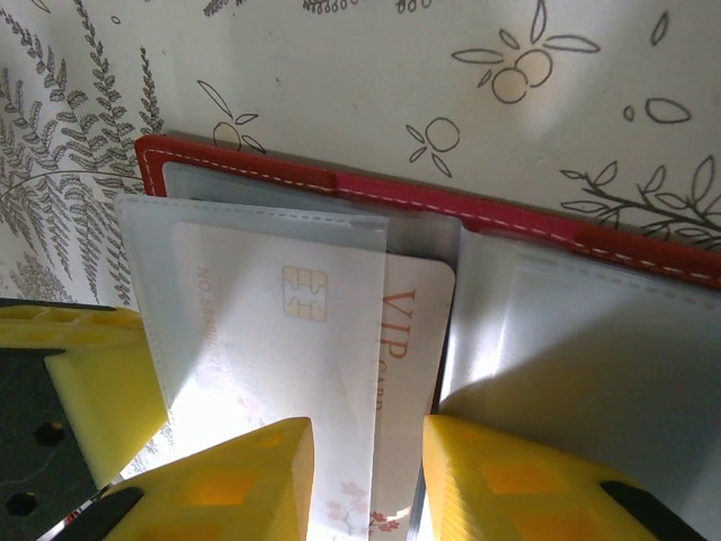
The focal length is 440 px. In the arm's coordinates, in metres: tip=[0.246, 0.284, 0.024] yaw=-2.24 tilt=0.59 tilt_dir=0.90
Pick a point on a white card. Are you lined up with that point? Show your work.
White card: pixel (338, 372)
Spot straight below the gripper: (380, 424)
Error right in the picture ~ -0.009 m
Error up in the picture ~ 0.012 m
Picture right, in the arm's axes = (cos(yaw), sin(yaw)) = (cos(-2.24), sin(-2.24)) = (-0.620, -0.784)
Picture up, in the arm's axes = (-sin(yaw), cos(yaw)) = (0.784, -0.620)
Move = error right * picture right + error up * picture up = -0.009 * (-0.620, -0.784) + 0.012 * (0.784, -0.620) = (0.015, 0.000) m
Goal = tip + move = (0.246, 0.284) + (0.015, 0.000) = (0.261, 0.284) m
Length of the move = sqrt(0.015**2 + 0.000**2) = 0.015 m
Lined up (within 0.02 m)? 0.015 < 0.02, so yes
